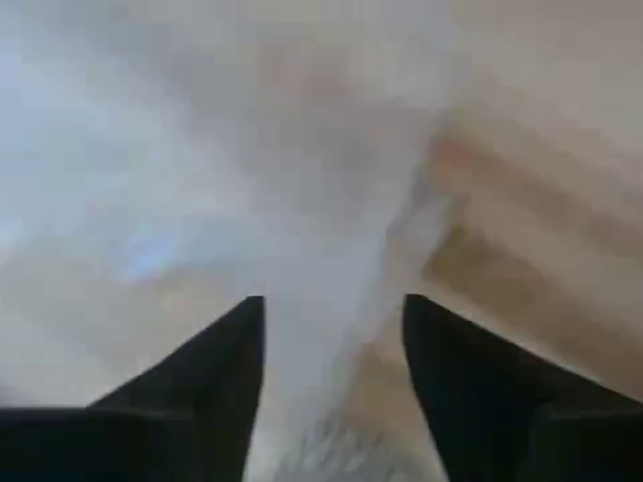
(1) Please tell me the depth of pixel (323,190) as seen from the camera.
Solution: 20.3 cm
